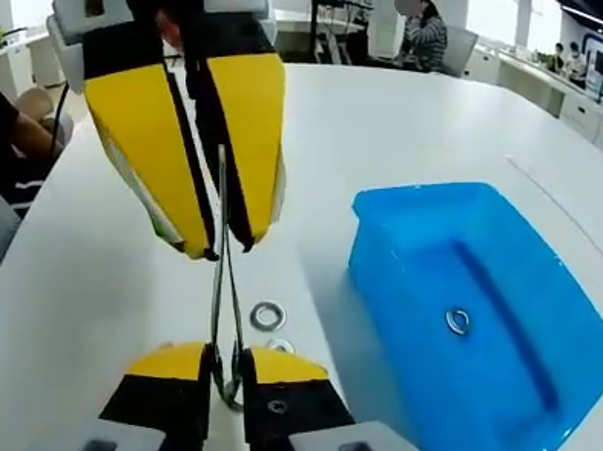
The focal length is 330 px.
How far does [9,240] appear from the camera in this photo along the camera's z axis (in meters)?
0.185

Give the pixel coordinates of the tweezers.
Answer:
[226,306]

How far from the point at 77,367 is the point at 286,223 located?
0.168 metres

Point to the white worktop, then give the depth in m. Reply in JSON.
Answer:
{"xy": [98, 287], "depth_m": 0.165}

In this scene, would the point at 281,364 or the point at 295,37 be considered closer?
the point at 281,364

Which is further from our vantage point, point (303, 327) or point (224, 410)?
point (303, 327)

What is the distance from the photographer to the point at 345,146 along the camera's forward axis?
1.145 ft

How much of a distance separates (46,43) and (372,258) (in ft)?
13.832

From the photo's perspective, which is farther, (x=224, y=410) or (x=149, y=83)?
(x=224, y=410)

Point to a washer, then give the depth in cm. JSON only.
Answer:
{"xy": [267, 316], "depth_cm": 17.3}

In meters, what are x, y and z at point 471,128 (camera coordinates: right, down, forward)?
(0.289, -0.149, 0.466)

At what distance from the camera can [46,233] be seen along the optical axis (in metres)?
0.189

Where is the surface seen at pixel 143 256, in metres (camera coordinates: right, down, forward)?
(-0.101, 0.022, 0.192)

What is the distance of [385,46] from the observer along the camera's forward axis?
13.499 feet

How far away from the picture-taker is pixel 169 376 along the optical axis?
0.080 m

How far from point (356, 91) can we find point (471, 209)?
0.380 m

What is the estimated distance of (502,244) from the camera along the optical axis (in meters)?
0.200

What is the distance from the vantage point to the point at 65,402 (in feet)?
0.354

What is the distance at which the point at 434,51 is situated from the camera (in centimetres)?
171.8

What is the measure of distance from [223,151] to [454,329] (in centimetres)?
17.2
